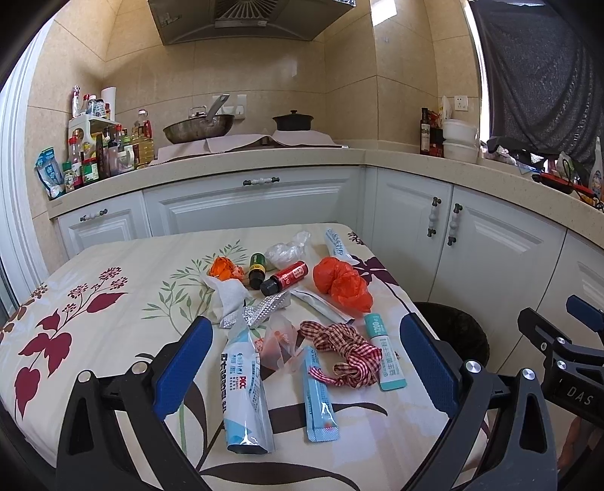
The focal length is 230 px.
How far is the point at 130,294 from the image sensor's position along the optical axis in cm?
27.8

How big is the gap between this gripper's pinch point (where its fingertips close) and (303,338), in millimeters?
106

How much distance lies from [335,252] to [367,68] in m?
0.979

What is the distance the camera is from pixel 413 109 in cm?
86.9

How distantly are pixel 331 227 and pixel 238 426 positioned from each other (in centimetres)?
45.8

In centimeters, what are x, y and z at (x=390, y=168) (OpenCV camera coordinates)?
(28.2, -28.3, 69.8)

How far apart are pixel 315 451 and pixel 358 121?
3.832 feet

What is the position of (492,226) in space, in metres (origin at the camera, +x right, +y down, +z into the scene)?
(0.453, -0.065, 0.421)

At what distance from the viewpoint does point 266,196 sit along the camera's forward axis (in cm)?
73.9

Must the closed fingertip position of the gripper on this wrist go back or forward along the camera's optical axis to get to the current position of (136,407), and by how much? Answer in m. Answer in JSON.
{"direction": "back", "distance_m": 0.087}

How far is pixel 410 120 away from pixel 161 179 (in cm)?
107.1

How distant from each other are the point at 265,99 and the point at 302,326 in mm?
1253

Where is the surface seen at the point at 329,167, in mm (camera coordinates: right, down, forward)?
(85, -305, 779)

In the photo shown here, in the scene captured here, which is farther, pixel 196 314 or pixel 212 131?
pixel 212 131

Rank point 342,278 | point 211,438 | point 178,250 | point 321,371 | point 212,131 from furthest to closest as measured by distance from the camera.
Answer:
point 212,131 → point 178,250 → point 342,278 → point 321,371 → point 211,438

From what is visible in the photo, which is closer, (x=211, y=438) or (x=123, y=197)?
(x=211, y=438)

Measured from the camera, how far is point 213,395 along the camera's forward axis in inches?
6.23

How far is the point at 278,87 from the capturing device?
104.1 cm

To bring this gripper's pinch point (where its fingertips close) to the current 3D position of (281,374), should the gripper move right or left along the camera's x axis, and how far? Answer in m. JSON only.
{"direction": "left", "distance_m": 0.021}

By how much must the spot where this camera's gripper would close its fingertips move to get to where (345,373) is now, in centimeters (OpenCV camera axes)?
(3.2, 6.0, 3.4)

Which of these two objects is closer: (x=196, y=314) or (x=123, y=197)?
(x=196, y=314)

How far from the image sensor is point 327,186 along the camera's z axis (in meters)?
0.811

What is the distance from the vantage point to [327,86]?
1113 millimetres

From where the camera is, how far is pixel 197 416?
136 millimetres

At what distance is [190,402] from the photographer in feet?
0.483

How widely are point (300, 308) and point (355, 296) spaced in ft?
0.230

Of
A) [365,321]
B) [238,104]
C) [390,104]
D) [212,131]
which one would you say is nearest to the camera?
[365,321]
